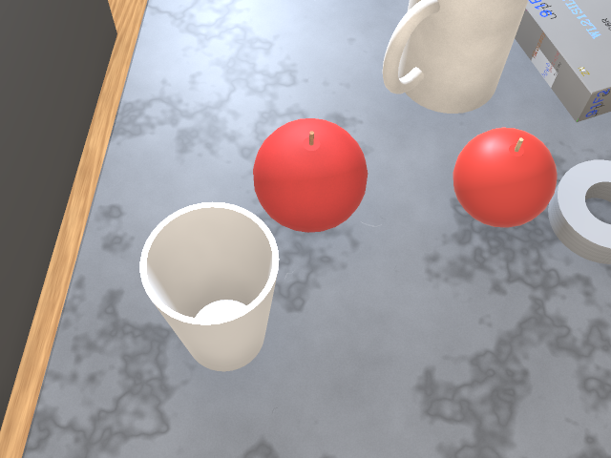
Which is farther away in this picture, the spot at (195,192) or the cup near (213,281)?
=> The spot at (195,192).
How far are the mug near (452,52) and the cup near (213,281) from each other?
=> 209 millimetres.
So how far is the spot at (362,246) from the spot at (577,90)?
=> 188 millimetres.
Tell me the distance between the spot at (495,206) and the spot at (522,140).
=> 41 millimetres.
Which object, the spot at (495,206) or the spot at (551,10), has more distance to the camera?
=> The spot at (551,10).
